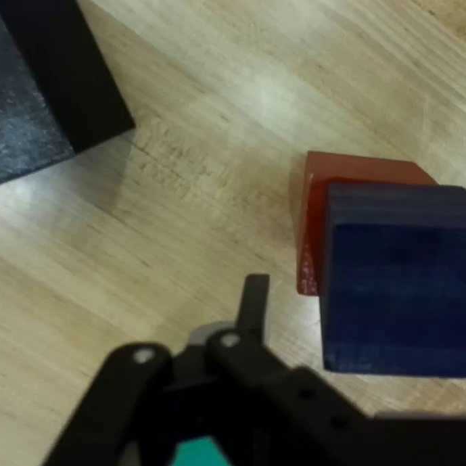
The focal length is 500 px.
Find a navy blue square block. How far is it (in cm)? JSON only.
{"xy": [420, 244], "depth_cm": 13.7}
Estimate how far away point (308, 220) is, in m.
0.182
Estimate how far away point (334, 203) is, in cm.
15.2
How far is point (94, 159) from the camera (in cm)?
22.8
